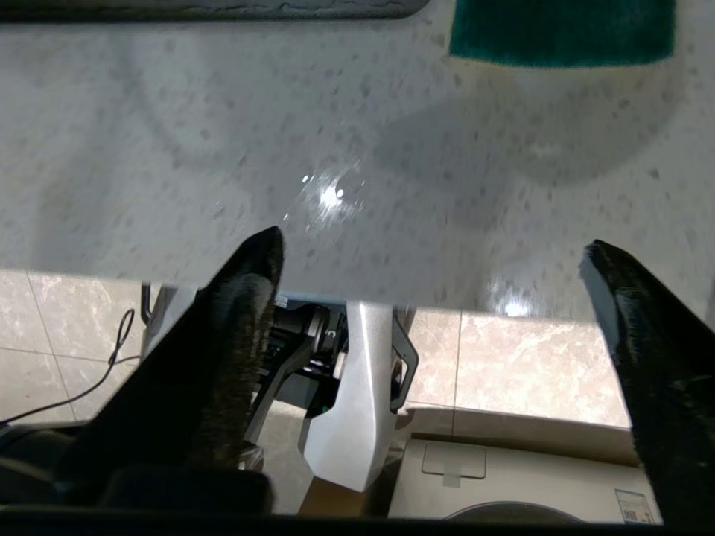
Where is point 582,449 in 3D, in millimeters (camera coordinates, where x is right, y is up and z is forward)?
(581, -468, 1188)

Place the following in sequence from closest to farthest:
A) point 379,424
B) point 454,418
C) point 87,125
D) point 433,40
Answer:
point 433,40, point 87,125, point 379,424, point 454,418

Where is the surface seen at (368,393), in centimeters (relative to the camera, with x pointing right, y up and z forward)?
(2.5, -26.3, 100.4)

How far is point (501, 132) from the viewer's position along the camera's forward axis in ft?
0.496

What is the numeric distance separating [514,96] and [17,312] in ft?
5.722

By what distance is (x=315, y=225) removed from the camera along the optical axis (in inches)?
7.12

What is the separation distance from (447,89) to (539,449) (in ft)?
4.164

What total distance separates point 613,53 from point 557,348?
111.3 cm

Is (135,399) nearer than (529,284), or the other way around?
(135,399)

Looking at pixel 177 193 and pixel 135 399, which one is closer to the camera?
pixel 135 399

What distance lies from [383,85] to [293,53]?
1.25 inches

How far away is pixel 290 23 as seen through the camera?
16.0 centimetres

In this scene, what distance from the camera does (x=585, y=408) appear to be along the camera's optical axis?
115.2 centimetres

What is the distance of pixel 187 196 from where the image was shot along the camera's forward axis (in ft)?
0.626

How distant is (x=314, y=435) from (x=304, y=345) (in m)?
0.216

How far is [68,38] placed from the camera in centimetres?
18.1

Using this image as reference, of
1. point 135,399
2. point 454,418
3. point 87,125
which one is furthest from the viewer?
point 454,418

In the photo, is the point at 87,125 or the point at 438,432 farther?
the point at 438,432

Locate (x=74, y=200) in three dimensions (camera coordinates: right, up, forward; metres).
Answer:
(-0.116, 0.028, 0.205)

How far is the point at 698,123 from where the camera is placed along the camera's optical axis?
0.132 metres

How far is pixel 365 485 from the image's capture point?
1081 millimetres

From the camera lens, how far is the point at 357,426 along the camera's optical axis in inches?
40.83

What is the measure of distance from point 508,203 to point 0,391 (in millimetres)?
1990
